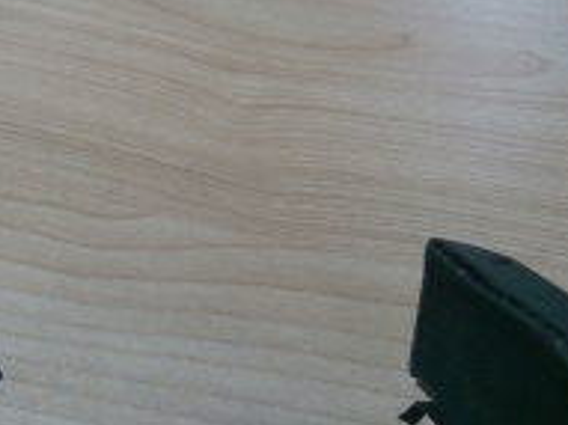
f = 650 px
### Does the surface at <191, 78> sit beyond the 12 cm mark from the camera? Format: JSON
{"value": true}

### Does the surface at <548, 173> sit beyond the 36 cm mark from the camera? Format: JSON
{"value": false}

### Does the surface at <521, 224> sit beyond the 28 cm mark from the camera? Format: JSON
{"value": false}

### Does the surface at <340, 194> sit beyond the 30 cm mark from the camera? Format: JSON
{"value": false}

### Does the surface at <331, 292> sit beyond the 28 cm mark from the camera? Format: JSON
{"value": false}

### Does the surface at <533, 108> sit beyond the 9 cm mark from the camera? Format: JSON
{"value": true}

